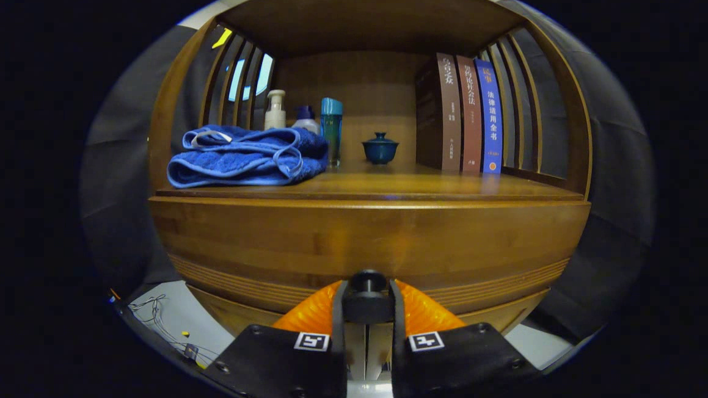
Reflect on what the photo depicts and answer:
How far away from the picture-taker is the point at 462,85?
0.25 metres

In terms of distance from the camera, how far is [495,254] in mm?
128

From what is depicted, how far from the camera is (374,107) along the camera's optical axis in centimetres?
43.2

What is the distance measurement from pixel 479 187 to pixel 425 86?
1.041ft

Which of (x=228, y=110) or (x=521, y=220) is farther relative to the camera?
(x=228, y=110)

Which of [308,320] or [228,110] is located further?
[228,110]

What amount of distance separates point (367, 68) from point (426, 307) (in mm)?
548

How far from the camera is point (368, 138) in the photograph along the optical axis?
45.5 centimetres

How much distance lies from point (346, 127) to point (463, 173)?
301 mm

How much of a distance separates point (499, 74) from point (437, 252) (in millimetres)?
418

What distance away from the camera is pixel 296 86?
0.43 meters

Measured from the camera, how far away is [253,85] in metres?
0.33

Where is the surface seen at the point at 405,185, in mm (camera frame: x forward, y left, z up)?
(166, -44, 14)

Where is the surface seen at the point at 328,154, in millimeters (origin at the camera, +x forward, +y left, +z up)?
(342, 46, 90)

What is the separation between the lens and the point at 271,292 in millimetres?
151

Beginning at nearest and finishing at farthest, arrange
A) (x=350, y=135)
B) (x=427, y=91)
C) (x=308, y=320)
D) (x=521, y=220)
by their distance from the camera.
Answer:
(x=308, y=320) → (x=521, y=220) → (x=427, y=91) → (x=350, y=135)

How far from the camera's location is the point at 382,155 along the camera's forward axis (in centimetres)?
35.8
